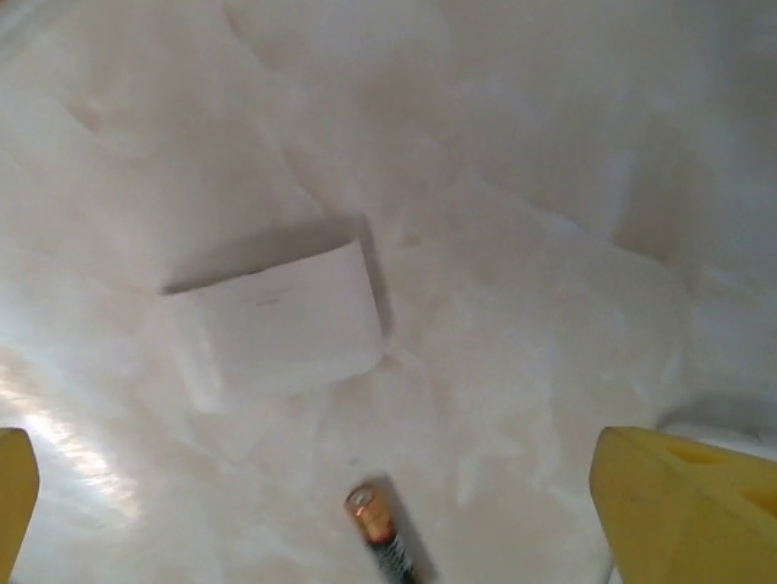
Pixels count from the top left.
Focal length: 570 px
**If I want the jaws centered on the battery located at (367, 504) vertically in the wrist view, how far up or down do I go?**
Around 67 mm down, I think.

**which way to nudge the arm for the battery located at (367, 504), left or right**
My answer: right.

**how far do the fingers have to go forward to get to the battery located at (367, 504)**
Looks like 46 mm.

